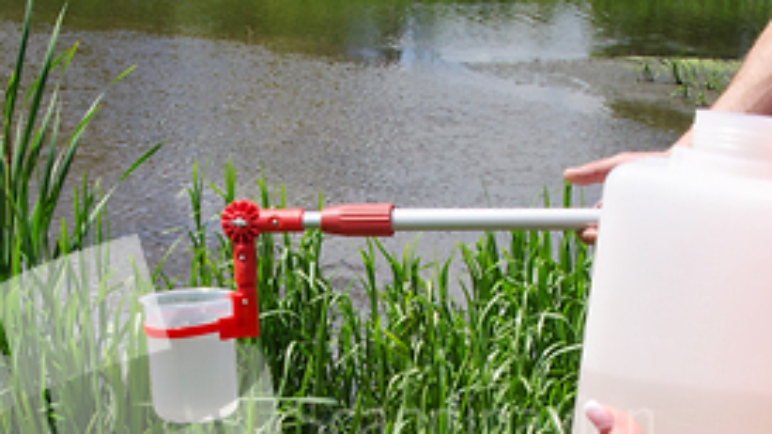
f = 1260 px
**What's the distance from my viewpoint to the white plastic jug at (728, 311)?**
Approx. 973 mm

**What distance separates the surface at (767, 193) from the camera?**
Approx. 945 mm

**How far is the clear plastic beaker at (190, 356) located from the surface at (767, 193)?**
Approx. 556 mm

